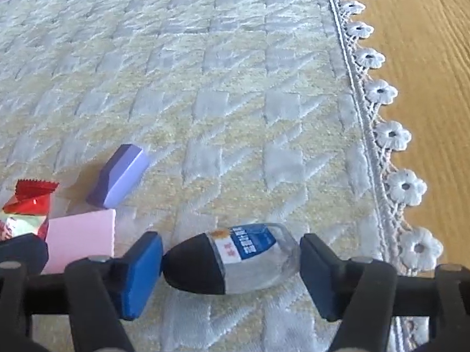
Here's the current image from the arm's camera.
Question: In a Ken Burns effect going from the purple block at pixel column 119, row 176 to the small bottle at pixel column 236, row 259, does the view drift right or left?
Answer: right

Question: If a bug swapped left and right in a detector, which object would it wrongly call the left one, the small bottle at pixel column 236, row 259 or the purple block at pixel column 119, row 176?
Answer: the small bottle

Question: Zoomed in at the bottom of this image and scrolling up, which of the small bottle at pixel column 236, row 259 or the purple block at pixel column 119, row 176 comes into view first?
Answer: the small bottle

